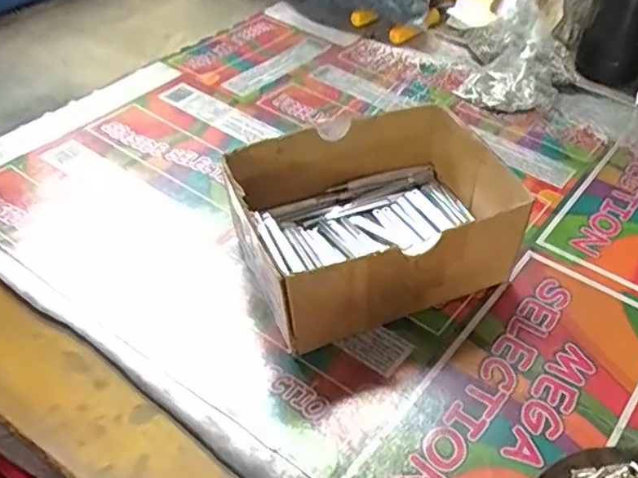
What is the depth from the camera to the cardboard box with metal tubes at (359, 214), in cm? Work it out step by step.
Edge pixels: (245, 264), (512, 171)
Real size parallel to the image plane: about 18.3 cm
Size in pixels = sqrt((512 - 245)^2 + (264 - 171)^2) = 283 px
Focal length: about 580 px
Depth = focal length * real size / size in pixels = 580 * 18.3 / 283 = 37.5 cm
